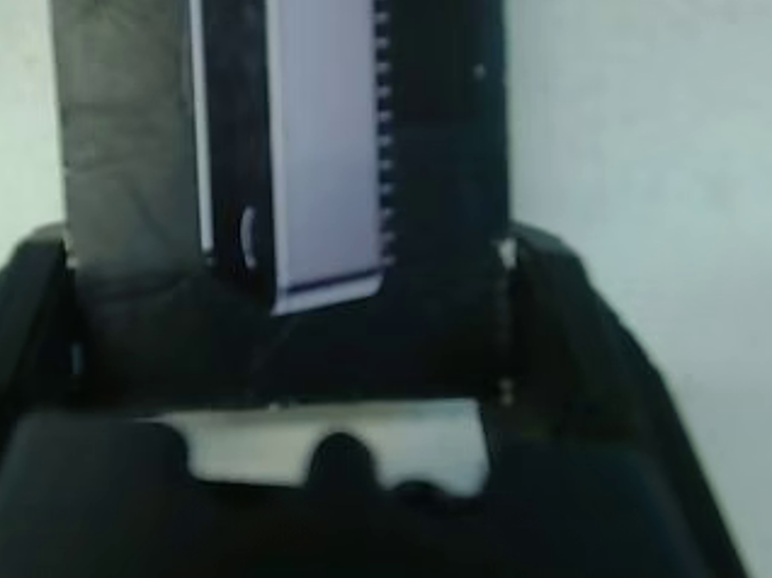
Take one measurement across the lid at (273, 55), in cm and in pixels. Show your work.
Physical size ~ 6.1 cm
Endpoints: (59, 63), (503, 47)
Size in the image = sqrt((503 - 59)**2 + (63 - 47)**2) = 444 px
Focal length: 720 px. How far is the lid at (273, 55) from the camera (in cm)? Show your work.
Distance = focal length * physical size / size in the image = 720 * 6.1 / 444 = 9.9 cm
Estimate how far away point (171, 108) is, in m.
0.098
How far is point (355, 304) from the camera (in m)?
0.099
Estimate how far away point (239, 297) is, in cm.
9.8
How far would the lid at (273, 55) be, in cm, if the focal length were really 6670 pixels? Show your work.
Distance = focal length * physical size / size in the image = 6670 * 6.1 / 444 = 91.6 cm
